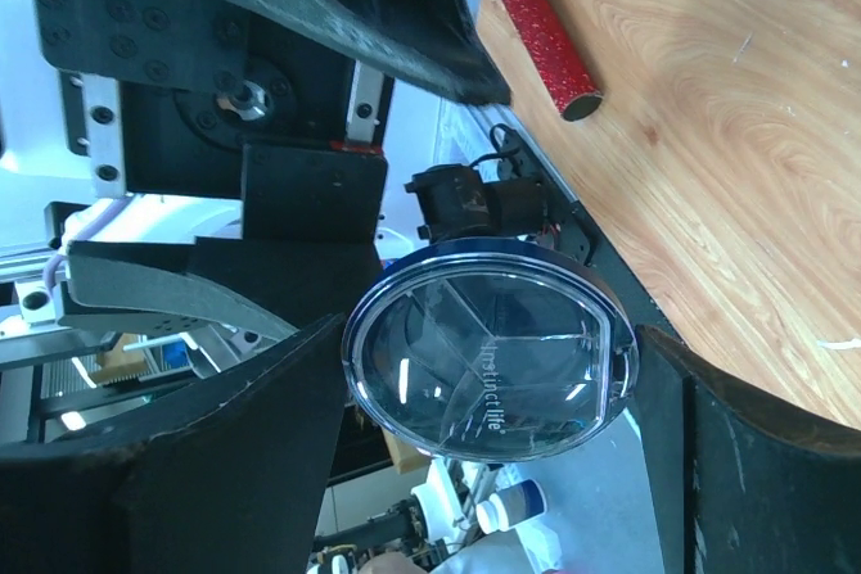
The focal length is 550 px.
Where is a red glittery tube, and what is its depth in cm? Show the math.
Pixel: (558, 63)
Edge pixels: (525, 46), (562, 25)
Size in the image = sqrt((562 - 525)^2 + (46 - 25)^2) = 43 px
Actual size ≈ 3.8 cm
Depth = focal length * actual size / size in the image = 550 * 3.8 / 43 = 48.6 cm
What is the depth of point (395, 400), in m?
0.14
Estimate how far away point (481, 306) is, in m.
0.13
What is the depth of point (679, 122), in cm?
41.5
